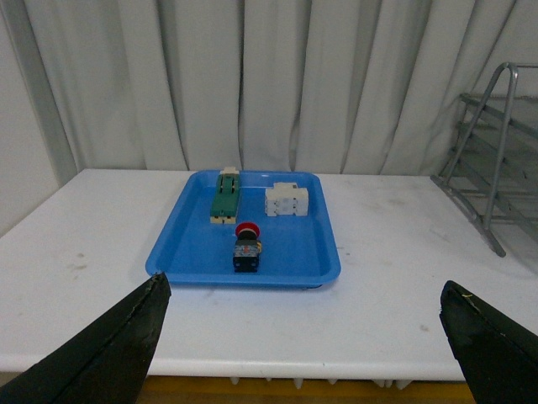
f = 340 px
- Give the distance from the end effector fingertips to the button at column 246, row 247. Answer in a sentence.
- It's 380mm.
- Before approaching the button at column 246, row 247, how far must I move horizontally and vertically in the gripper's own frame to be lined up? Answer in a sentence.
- It's 40mm left and 219mm down.
